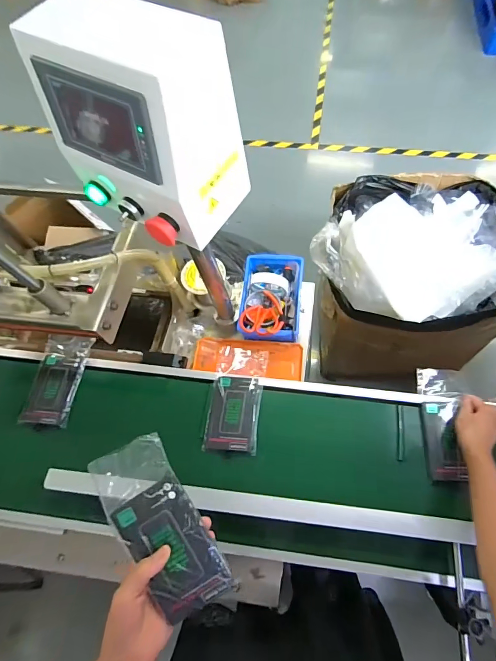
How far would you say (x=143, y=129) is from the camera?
1.154 ft

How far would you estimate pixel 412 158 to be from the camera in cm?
184.9

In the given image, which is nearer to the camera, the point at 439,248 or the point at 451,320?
the point at 451,320

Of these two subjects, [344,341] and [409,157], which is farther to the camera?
[409,157]

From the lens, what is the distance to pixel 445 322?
90.2 cm

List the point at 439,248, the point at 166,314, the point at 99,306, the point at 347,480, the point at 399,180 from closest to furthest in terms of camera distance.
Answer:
the point at 99,306, the point at 347,480, the point at 166,314, the point at 439,248, the point at 399,180

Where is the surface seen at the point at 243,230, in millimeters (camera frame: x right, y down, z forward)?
(-6, -540, 1940)

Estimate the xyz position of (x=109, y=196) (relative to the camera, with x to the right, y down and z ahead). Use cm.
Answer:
(-16.9, -17.3, 48.9)

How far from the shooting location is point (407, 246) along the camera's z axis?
1.017 m

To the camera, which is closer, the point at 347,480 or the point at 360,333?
the point at 347,480

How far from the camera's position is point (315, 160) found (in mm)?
1873

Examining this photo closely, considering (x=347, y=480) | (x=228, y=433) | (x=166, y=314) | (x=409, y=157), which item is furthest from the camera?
(x=409, y=157)

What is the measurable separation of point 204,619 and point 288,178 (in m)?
1.805

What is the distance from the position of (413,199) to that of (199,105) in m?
0.985

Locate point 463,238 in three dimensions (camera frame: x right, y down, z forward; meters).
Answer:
(0.657, -0.282, 1.023)

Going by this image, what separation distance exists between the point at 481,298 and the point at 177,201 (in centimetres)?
90.8

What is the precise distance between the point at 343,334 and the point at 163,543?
38.16 inches

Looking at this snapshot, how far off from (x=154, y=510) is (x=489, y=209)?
119.8cm

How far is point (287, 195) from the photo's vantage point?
6.253 feet

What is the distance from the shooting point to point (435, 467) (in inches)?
23.28

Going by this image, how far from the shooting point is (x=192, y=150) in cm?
37.6

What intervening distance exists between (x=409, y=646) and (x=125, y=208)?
1354mm

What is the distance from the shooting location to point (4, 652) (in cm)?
122.7
